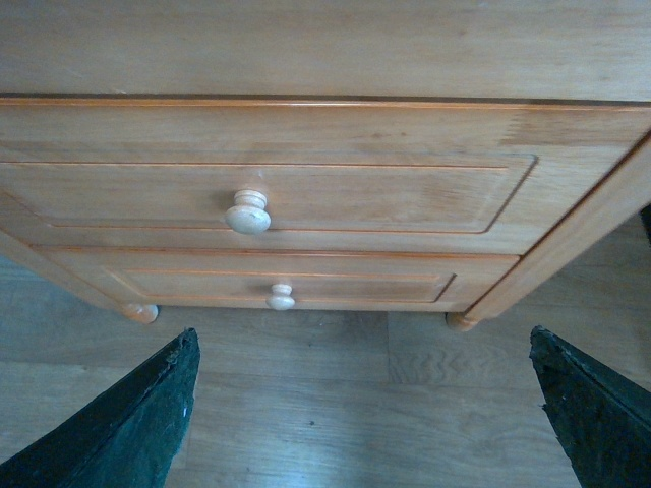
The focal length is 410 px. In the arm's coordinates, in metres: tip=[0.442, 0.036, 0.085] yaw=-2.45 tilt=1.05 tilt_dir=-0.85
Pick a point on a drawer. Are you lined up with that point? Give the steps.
Drawer: at (356, 282)
Going straight down, the gripper lands at: (348, 452)
Gap right in the picture ≈ 0.007 m
Gap up in the picture ≈ 0.120 m
Picture right, in the arm's axes = (cos(yaw), sin(yaw)) = (cos(-2.45), sin(-2.45)) = (-0.770, -0.638)
Picture up, in the arm's axes = (-sin(yaw), cos(yaw)) = (0.638, -0.770)
Move = gap right × picture right + gap up × picture up = 0.007 × (-0.770, -0.638) + 0.120 × (0.638, -0.770) = (0.071, -0.097) m
New position = tip + move = (0.442, 0.036) + (0.071, -0.097) = (0.513, -0.061) m
Length of the move = √(0.071² + (-0.097)²) = 0.120 m
Lined up (within 0.02 m)? 0.120 ≥ 0.02, so no
